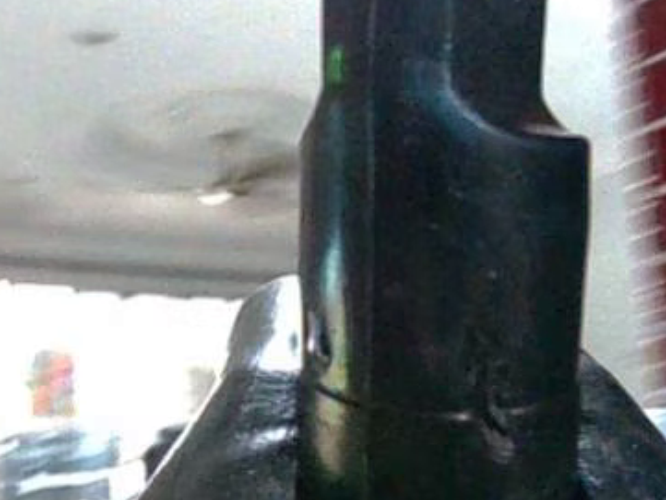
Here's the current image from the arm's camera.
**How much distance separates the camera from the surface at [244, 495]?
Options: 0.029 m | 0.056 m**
0.056 m

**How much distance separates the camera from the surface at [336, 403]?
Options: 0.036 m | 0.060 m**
0.060 m

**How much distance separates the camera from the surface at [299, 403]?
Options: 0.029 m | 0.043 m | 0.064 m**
0.064 m

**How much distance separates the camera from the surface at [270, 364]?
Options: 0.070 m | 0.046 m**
0.070 m

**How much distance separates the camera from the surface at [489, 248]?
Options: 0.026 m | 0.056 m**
0.056 m

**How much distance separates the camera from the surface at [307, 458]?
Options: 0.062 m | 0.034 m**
0.062 m

